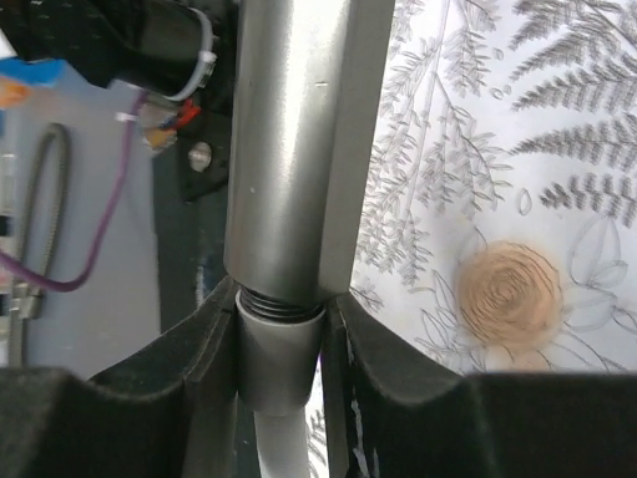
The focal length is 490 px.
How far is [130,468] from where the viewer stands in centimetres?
5.0

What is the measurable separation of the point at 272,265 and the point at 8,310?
0.641 meters

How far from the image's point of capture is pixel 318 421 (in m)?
0.241

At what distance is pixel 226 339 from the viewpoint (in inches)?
3.85

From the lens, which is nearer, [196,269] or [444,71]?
[444,71]

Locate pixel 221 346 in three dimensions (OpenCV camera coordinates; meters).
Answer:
(-0.018, 0.020, 0.092)

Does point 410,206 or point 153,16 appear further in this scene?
point 153,16

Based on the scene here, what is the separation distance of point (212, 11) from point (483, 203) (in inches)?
9.68

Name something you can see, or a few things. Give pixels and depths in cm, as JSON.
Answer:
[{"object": "hose end nut", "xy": [277, 365], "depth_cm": 11.2}, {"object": "handle", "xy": [287, 103], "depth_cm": 8.9}]

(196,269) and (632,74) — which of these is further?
(196,269)

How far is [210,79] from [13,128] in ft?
1.712

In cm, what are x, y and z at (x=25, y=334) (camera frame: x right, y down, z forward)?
(-33.3, 10.9, 53.6)

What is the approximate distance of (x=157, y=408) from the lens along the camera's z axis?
0.156 ft

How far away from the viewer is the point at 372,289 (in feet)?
0.753

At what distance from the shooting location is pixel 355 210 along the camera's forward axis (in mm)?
100

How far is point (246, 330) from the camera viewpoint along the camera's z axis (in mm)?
109

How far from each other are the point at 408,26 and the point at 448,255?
11.1 centimetres

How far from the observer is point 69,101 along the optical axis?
1.766 feet
